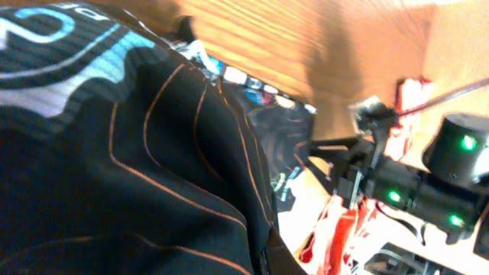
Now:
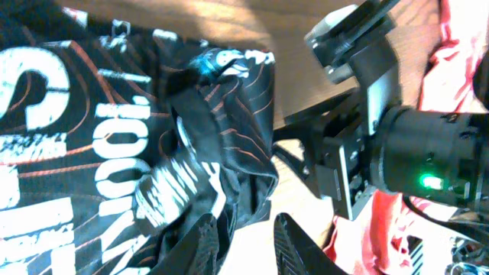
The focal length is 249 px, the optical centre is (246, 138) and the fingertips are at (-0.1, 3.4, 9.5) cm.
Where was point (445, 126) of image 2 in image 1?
[406, 172]
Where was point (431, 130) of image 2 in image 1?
[400, 173]
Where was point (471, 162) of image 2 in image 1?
[414, 191]
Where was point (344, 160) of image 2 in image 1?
[357, 178]
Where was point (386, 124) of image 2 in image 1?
[380, 165]
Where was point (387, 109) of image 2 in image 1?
[381, 157]
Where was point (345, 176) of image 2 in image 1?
[356, 186]
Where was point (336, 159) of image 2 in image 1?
[354, 176]
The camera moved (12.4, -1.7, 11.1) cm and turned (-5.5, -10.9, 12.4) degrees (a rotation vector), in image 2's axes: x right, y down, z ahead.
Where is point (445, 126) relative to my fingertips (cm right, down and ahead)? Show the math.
In image 1: (406, 172)
Lens distortion: small, but the parallax is too slight for a reliable depth
Estimated depth: about 13.4 cm
Right of the camera: about 10.9 cm
Down from the camera: about -0.6 cm
Offset = (right, down, depth) - fingertips = (10.9, -0.6, 13.4) - (-0.1, 3.4, 9.5) = (11.0, -4.0, 3.9) cm
If I closed now, would that point be between the fingertips? no
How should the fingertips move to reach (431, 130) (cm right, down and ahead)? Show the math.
In image 1: (400, 173)
Lens distortion: too large to triangulate
Estimated depth: about 13.6 cm
Right of the camera = (x - centre x) * depth / focal length = (431 - 246) * 13.6 / 249 = 10.1 cm
Down from the camera = (y - centre y) * depth / focal length = (130 - 138) * 13.6 / 249 = -0.4 cm
Offset = (right, down, depth) - fingertips = (10.1, -0.4, 13.6) - (-0.1, 3.4, 9.5) = (10.2, -3.8, 4.1) cm
If I closed now, would that point be between the fingertips? no
